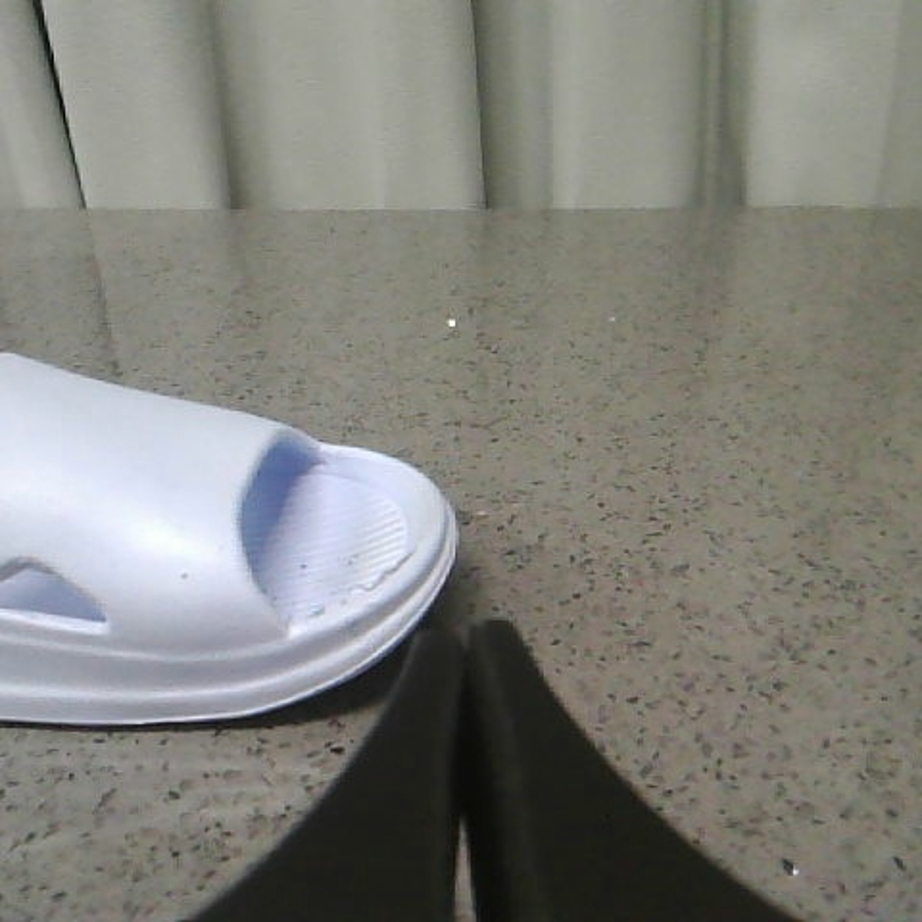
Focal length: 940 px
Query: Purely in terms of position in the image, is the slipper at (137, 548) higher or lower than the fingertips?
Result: higher
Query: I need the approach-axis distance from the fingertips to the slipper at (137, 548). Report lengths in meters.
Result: 0.080
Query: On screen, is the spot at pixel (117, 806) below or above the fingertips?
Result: below
